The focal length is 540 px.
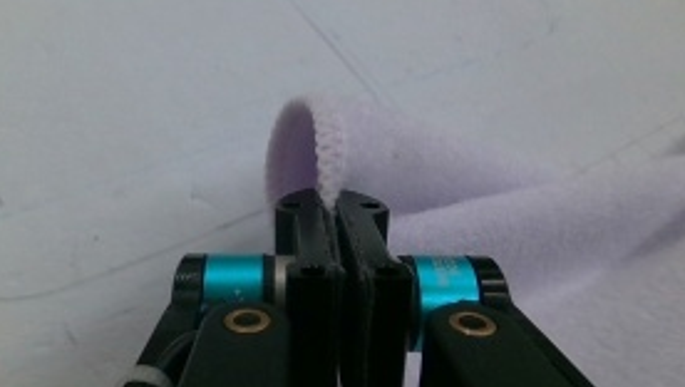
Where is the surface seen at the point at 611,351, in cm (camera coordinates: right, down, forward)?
(7.4, 4.4, 15.8)

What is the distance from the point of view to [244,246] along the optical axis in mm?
136

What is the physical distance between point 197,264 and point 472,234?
0.302 ft

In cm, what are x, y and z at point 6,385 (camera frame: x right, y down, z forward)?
(-6.7, 3.8, 9.8)

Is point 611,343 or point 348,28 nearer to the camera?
point 611,343

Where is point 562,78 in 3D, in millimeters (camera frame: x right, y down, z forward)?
(90, -48, 239)

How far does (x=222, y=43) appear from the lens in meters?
0.182

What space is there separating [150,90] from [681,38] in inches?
10.88

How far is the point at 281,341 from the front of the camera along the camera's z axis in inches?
2.63

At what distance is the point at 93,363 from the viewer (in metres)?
0.106

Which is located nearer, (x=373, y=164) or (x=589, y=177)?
(x=373, y=164)

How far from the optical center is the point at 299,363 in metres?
0.080

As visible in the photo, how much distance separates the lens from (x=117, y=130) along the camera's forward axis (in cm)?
14.5

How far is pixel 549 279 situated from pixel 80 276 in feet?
0.429

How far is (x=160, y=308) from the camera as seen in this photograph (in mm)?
119

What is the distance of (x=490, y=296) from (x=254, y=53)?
5.12 inches

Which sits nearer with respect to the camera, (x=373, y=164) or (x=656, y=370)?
(x=373, y=164)

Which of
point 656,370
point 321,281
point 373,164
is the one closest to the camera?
point 321,281

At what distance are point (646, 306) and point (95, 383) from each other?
0.520 ft

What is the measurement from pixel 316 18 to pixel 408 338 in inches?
6.15

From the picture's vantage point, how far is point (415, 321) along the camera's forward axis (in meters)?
0.082

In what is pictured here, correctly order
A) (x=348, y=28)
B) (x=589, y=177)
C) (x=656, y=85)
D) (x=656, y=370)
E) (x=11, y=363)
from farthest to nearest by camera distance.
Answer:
1. (x=656, y=85)
2. (x=348, y=28)
3. (x=589, y=177)
4. (x=656, y=370)
5. (x=11, y=363)

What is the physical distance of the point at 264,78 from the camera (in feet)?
0.585
